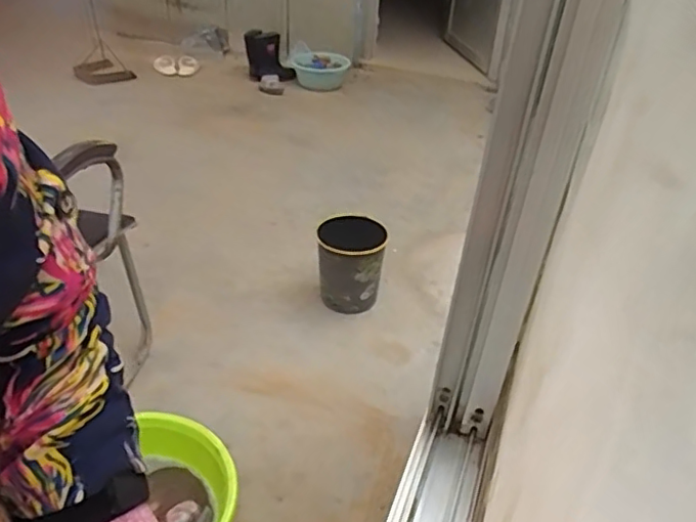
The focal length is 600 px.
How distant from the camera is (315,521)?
4.414ft

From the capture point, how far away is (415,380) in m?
1.70

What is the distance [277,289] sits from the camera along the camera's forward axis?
203.5 cm

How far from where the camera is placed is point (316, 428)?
1.57 metres

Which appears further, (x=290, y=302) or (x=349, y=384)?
(x=290, y=302)

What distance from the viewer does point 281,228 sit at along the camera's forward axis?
238.6cm

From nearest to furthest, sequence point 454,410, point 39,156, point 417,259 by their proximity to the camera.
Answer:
point 39,156 < point 454,410 < point 417,259

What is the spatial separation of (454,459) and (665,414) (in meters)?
1.28

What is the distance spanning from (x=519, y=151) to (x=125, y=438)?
342 mm

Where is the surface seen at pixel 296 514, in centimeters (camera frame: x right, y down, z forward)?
(-11.6, 56.8, 135.5)

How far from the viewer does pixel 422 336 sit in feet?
6.09

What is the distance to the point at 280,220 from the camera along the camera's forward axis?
2.44 m

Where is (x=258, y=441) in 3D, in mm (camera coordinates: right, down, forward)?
(-225, 453, 1515)

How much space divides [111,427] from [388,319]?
1554mm

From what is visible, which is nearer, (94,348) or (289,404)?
(94,348)

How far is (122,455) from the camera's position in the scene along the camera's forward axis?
0.38 m

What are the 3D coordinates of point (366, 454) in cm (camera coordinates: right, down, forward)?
(4.7, 48.3, 150.5)

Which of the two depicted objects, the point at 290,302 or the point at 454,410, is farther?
the point at 290,302

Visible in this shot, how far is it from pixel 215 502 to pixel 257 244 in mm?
1224

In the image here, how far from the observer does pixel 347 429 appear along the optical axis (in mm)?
1569

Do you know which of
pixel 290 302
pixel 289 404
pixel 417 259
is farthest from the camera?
pixel 417 259

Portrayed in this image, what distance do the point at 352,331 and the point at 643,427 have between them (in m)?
0.85

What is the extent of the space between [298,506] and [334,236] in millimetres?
763
